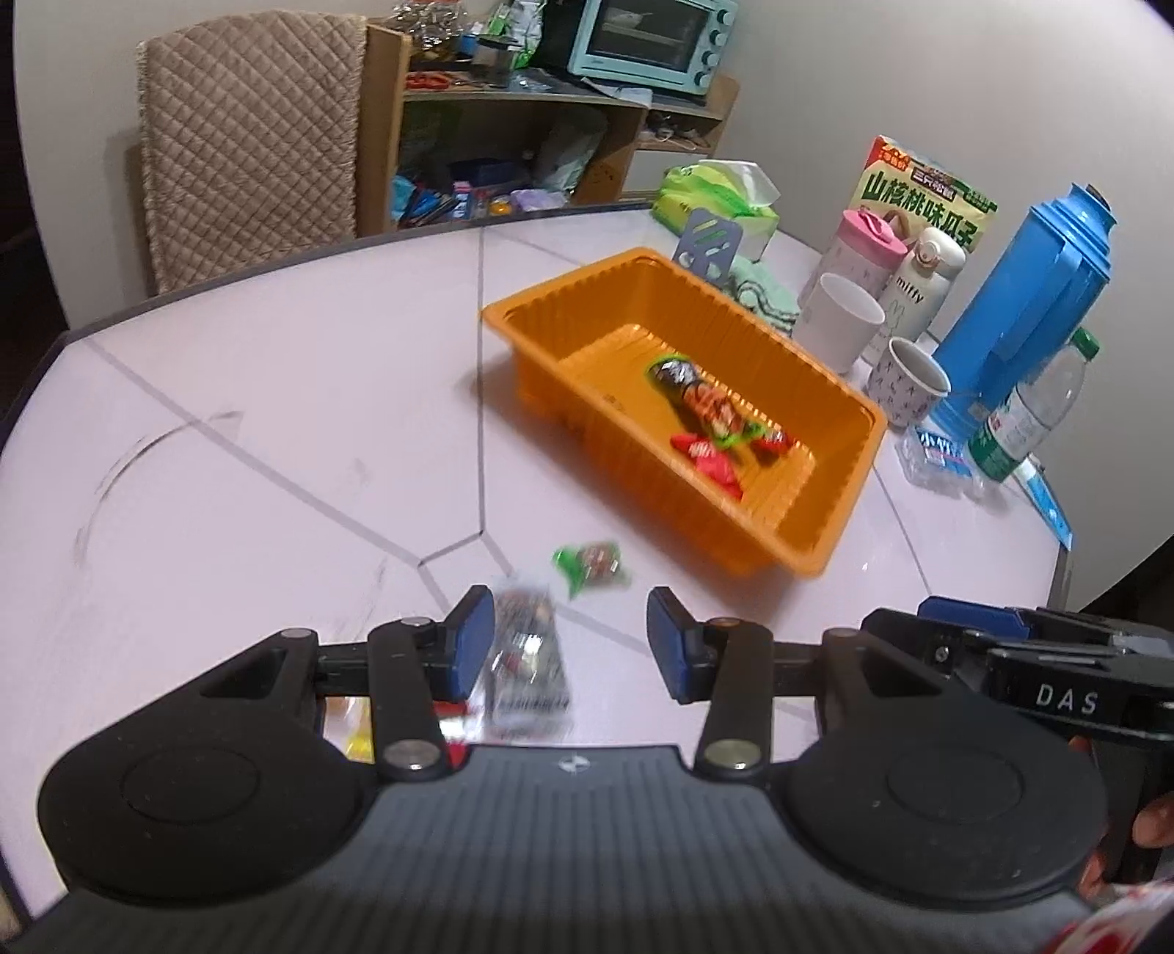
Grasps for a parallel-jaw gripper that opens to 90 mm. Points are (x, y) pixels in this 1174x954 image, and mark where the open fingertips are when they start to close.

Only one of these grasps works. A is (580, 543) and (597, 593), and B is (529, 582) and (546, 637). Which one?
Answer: A

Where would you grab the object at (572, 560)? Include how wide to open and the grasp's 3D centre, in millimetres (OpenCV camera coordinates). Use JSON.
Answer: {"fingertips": [[582, 537], [602, 599]], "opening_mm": 44, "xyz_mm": [12, 63, 330]}

